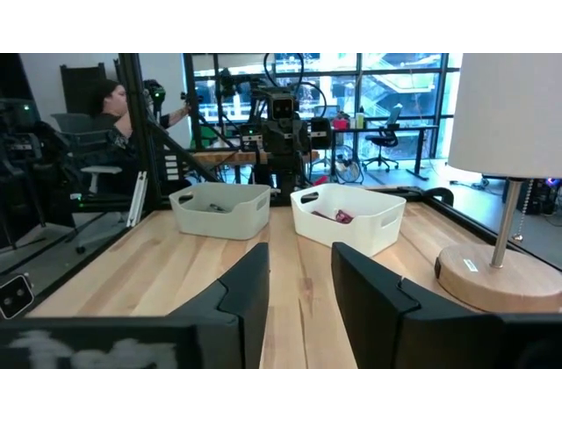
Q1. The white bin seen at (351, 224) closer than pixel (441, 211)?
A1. Yes

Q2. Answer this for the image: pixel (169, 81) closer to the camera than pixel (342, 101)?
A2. Yes

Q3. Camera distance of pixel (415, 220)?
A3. Around 0.65 meters

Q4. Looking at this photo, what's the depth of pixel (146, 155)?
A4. Around 0.71 meters

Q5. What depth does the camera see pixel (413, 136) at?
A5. Around 4.40 meters

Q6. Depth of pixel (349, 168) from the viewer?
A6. Around 4.02 meters

